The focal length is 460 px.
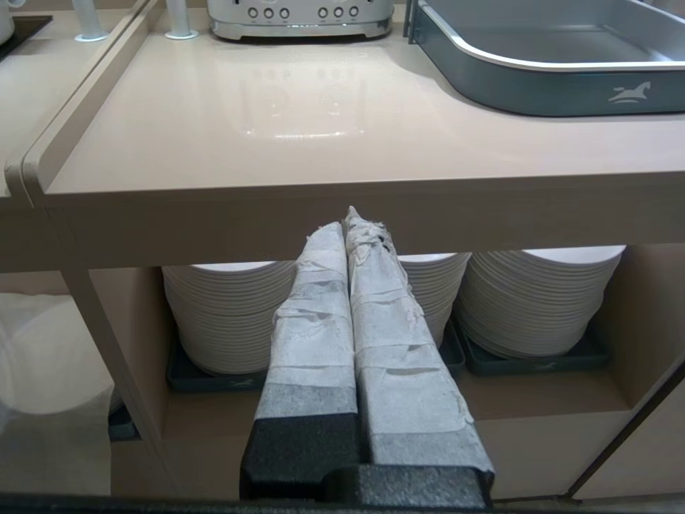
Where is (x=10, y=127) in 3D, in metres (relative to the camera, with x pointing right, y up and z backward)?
(-0.374, 0.146, -0.488)

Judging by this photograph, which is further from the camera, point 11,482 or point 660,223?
point 11,482

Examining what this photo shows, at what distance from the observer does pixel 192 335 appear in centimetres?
73.6

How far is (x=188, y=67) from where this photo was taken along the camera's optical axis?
25.47 inches

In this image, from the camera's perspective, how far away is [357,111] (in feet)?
1.794

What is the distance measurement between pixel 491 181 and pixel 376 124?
150mm

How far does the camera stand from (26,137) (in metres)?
0.416

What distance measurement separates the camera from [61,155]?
430mm

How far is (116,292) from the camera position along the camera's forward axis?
55.6 centimetres

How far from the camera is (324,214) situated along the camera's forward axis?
0.441 meters

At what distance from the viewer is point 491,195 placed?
0.452 metres

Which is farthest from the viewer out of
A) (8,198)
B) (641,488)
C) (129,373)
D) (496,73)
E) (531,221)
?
(641,488)

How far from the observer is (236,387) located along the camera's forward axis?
792 millimetres

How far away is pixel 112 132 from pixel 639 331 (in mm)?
846

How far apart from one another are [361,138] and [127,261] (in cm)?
27.7

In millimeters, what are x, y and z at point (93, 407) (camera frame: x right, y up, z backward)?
(-384, -233, -678)

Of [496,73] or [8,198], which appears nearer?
[8,198]

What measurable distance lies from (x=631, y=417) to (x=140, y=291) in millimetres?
868

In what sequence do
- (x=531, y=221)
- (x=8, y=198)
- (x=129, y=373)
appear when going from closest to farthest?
(x=8, y=198) → (x=531, y=221) → (x=129, y=373)

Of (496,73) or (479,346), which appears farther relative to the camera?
(479,346)

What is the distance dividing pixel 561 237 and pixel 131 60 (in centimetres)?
62.7

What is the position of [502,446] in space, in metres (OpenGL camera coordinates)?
(0.296, -0.352, -0.872)

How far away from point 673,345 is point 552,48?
0.495m
